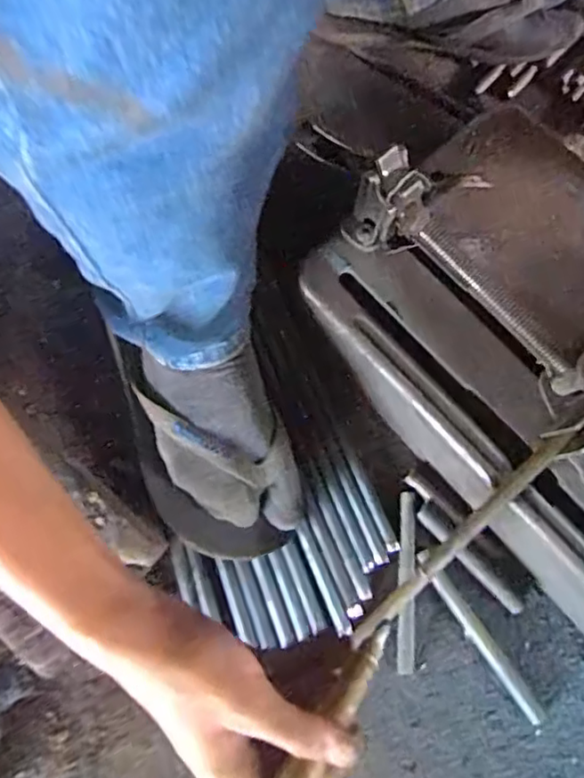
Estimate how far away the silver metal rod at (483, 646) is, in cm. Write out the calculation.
Edges: (434, 577), (543, 722)
Actual size ≈ 14.2 cm
Apparent size = √((543 − 434)² + (722 − 577)²) = 181 px
Focal length ≈ 620 px
Depth = focal length × actual size / apparent size = 620 × 14.2 / 181 = 48.6 cm
